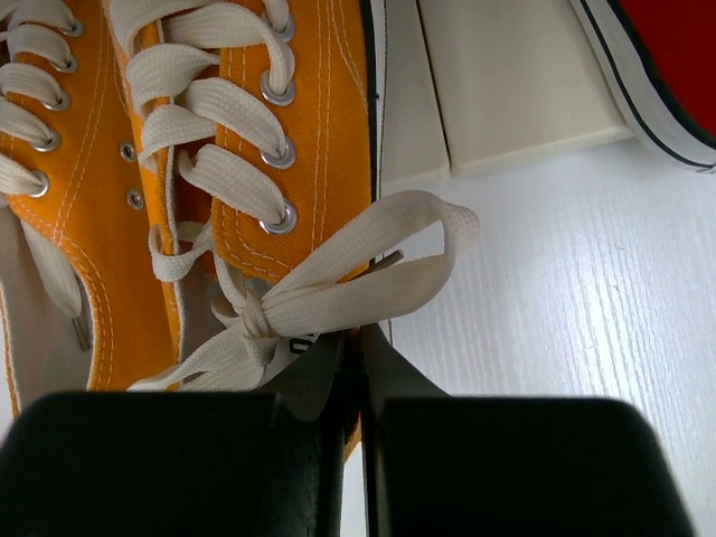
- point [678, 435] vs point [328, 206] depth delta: 7.8 cm.
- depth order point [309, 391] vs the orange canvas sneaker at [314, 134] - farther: The orange canvas sneaker at [314, 134].
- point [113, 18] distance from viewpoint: 12.4 cm.
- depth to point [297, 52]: 12.1 cm.
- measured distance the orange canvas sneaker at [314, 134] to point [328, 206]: 2.0 cm.
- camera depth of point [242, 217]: 12.2 cm.
